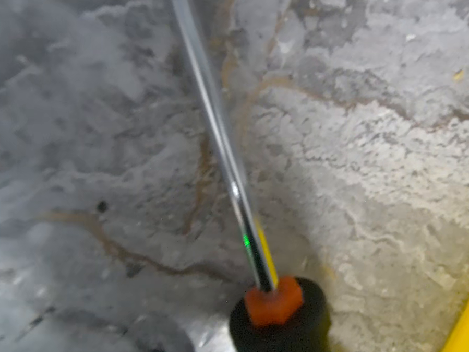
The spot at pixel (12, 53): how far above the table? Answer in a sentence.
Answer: It's 0.0 cm up.
